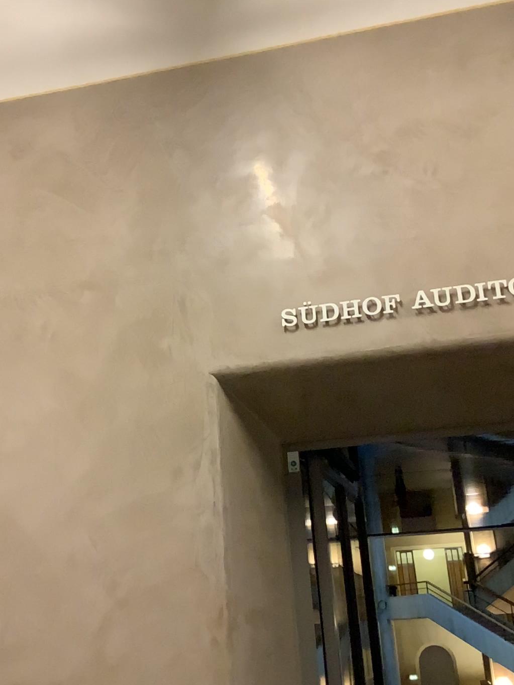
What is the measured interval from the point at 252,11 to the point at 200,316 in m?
1.50

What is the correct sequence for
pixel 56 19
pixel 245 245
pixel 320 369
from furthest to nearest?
pixel 56 19 → pixel 245 245 → pixel 320 369

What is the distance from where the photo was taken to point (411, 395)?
3265 mm

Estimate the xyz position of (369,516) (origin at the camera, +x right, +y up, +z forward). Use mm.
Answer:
(684, -1059, 4897)

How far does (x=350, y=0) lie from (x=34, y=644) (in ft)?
9.83

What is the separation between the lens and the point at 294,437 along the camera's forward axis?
11.6ft

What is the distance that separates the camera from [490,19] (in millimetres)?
3415

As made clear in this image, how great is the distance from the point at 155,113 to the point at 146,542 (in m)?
1.90

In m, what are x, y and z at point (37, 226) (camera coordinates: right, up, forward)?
(-0.98, 0.52, 3.55)

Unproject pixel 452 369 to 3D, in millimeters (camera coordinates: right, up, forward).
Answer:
(756, -105, 3121)

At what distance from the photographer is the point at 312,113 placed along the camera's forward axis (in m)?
3.45

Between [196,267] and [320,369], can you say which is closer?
[320,369]

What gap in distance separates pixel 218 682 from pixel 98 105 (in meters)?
2.53

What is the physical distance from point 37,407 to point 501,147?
2.14 meters

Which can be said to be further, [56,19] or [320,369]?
[56,19]

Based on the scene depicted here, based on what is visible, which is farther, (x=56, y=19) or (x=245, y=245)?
(x=56, y=19)

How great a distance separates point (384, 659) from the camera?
184 inches

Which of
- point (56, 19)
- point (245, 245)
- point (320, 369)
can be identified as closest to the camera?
point (320, 369)

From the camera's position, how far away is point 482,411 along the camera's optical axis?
131 inches

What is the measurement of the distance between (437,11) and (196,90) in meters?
1.10

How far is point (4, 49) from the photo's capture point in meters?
3.93

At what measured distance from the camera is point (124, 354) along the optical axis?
3266 mm

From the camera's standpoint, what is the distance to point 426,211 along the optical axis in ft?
10.5
